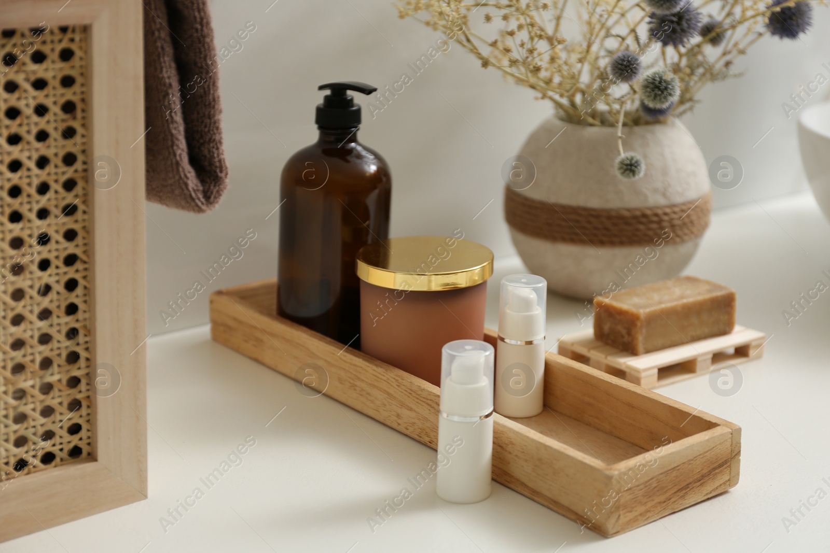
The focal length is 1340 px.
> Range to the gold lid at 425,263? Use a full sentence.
The gold lid at 425,263 lies at roughly 89.3 centimeters from the camera.
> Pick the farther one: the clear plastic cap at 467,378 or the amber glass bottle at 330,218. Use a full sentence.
Between the amber glass bottle at 330,218 and the clear plastic cap at 467,378, the one that lies farther from the camera is the amber glass bottle.
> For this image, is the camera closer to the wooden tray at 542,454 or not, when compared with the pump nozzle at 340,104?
yep
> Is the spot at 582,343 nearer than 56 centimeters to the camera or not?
nope
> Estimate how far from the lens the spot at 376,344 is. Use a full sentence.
The estimated depth of the spot at 376,344 from the camera is 90.7 centimeters.
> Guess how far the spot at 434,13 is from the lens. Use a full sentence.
In this image, the depth of the spot at 434,13 is roughly 104.0 centimeters.
